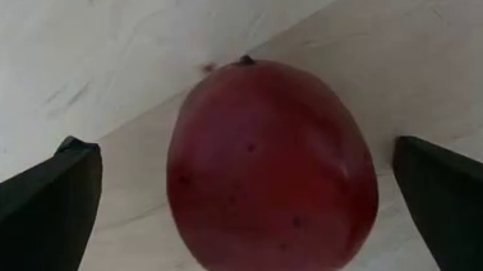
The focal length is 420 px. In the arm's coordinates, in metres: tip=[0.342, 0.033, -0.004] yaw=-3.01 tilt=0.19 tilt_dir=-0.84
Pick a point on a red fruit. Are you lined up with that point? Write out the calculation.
Red fruit: pixel (274, 179)
Spot straight below the gripper: (248, 152)
Gap right in the image ≈ 0.005 m
Gap up in the image ≈ 0.009 m, after correcting for the viewing angle (in raw pixels, the point is below the landing spot)
Image right, in the arm's axes = (cos(yaw), sin(yaw)) = (cos(-3.01), sin(-3.01)) = (-0.991, -0.131)
Image up, in the arm's axes = (-sin(yaw), cos(yaw)) = (0.131, -0.991)
Move = gap right × image right + gap up × image up = 0.005 × (-0.991, -0.131) + 0.009 × (0.131, -0.991) = (-0.004, -0.010) m
Goal = tip + move = (0.342, 0.033) + (-0.004, -0.010) = (0.338, 0.023) m
Length of the move = √((-0.004)² + (-0.010)²) = 0.011 m
Lined up (within 0.02 m)? 0.011 < 0.02, so yes
